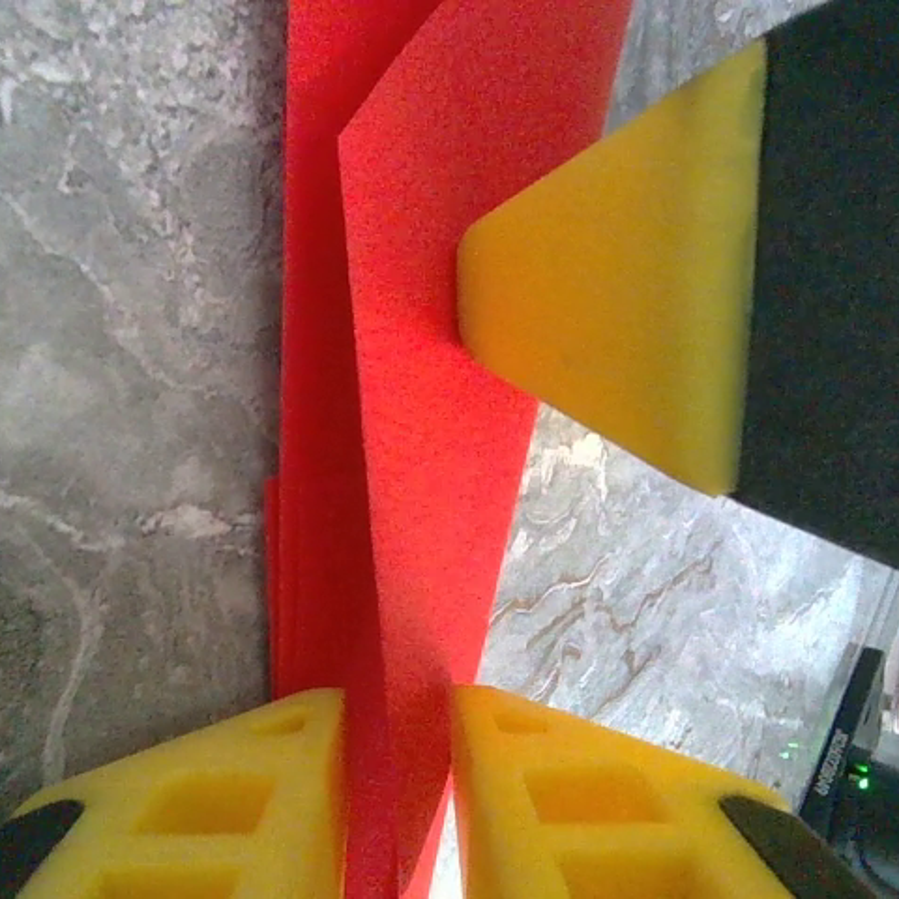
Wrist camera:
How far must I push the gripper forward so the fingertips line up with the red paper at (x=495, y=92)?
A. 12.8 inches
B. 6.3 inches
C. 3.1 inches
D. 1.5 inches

D

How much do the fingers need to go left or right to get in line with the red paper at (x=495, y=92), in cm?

Right 1.3 centimeters

